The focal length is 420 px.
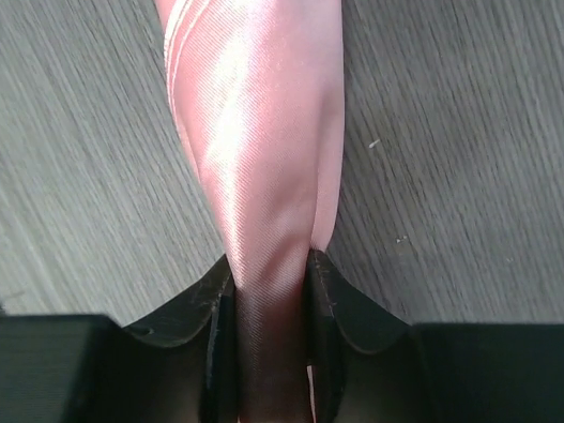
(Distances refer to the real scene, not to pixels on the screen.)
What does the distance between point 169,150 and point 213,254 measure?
0.042 m

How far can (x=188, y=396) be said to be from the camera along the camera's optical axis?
0.061 meters

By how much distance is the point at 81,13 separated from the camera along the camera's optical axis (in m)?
0.146

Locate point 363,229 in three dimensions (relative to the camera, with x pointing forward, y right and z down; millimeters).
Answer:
(147, 29, 6)

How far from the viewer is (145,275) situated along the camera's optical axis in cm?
16.8

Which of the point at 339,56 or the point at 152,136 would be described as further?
the point at 152,136

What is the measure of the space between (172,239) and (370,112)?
87mm

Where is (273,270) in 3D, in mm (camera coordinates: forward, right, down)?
(115, -2, 16)

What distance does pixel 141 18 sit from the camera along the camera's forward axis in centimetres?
14.3

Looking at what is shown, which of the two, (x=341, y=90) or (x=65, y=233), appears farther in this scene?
(x=65, y=233)

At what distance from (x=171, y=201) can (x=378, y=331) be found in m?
0.104

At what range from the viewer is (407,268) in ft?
0.484

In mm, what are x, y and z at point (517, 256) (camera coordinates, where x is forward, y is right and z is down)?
(140, 79, 15)

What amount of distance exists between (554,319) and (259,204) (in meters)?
0.112

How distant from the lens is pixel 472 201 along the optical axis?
0.138m

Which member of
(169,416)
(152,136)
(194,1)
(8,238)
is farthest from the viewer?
(8,238)

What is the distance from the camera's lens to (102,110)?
154 millimetres

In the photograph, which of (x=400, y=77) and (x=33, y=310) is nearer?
(x=400, y=77)

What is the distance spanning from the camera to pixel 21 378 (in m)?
0.032

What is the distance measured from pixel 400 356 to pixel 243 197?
76mm

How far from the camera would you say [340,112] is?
0.130m

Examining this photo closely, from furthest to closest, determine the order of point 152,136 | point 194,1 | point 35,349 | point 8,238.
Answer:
1. point 8,238
2. point 152,136
3. point 194,1
4. point 35,349

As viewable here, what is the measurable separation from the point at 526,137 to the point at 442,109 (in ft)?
0.090
